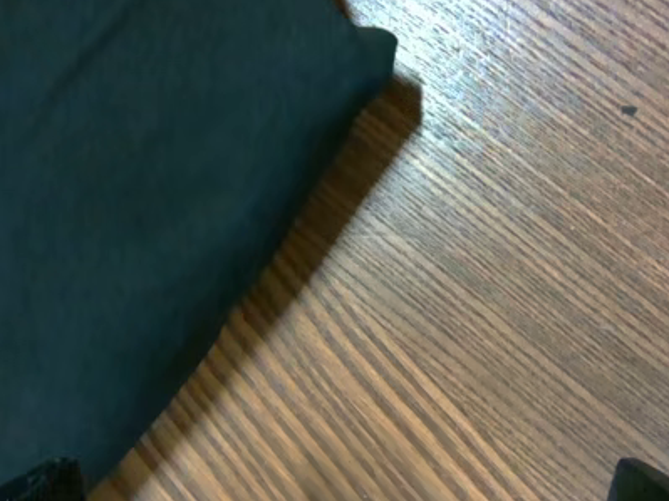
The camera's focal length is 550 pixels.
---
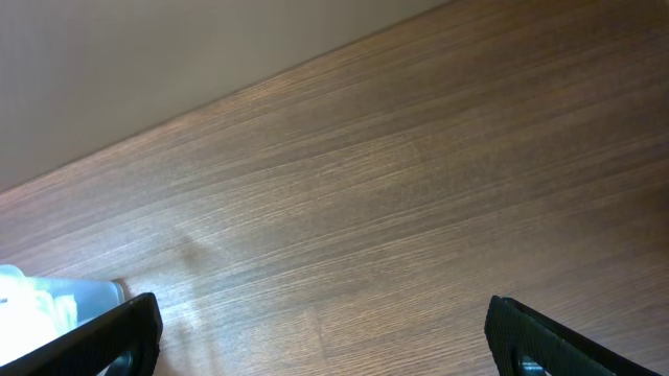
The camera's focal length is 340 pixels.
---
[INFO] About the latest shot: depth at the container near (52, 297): 13.1 in.
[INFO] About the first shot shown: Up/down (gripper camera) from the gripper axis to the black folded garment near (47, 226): Up.
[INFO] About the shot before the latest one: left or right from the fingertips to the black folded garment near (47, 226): Left.
